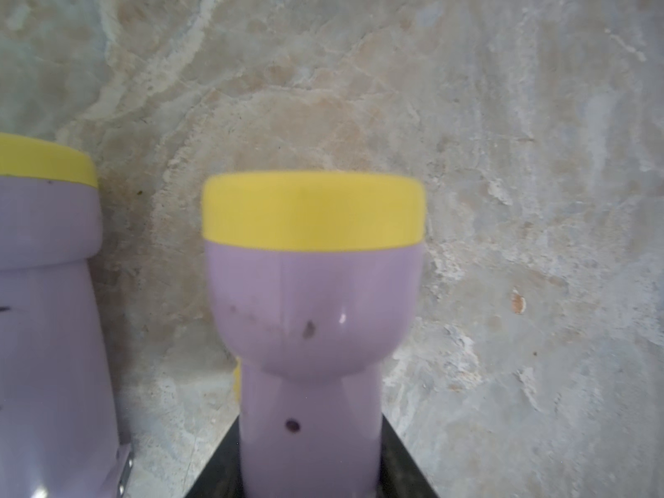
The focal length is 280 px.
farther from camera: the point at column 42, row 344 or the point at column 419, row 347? point at column 419, row 347
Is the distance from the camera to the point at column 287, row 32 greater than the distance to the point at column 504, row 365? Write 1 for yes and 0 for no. 0
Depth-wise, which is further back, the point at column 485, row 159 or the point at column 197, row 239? point at column 485, row 159
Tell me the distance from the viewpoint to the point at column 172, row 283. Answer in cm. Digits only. 11.1
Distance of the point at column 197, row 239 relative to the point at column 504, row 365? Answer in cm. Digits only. 15.6
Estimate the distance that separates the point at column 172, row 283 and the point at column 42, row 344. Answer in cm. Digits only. 4.2
